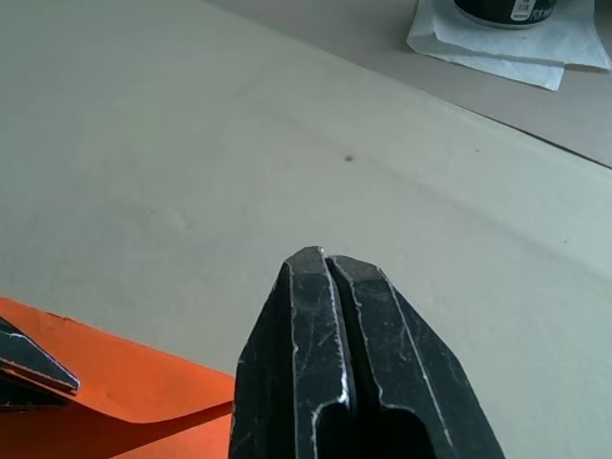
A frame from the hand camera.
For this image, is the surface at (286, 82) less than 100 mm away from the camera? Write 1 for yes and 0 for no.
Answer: 0
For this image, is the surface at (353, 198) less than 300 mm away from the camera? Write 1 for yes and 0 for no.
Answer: 1
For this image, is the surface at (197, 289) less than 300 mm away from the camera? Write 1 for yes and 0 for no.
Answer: 1
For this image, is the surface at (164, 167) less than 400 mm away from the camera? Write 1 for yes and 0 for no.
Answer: 1
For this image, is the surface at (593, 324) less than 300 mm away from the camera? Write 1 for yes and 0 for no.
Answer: 1
